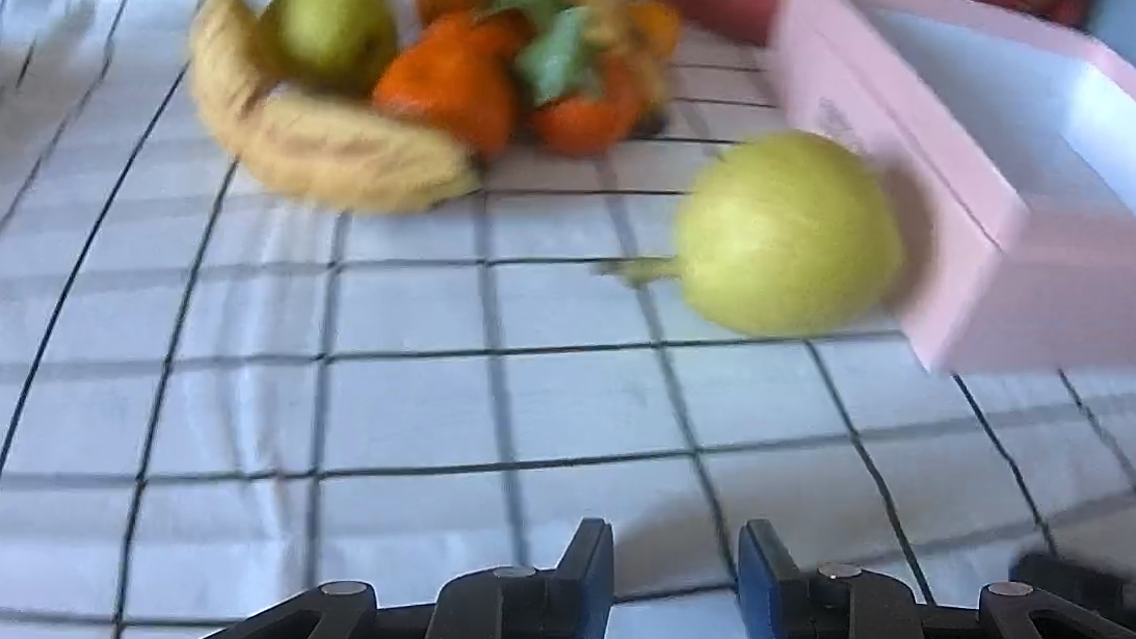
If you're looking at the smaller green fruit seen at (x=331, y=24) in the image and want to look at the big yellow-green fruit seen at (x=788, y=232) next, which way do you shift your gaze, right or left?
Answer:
right
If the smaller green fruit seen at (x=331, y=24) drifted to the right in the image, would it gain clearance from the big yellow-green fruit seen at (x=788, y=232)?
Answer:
no
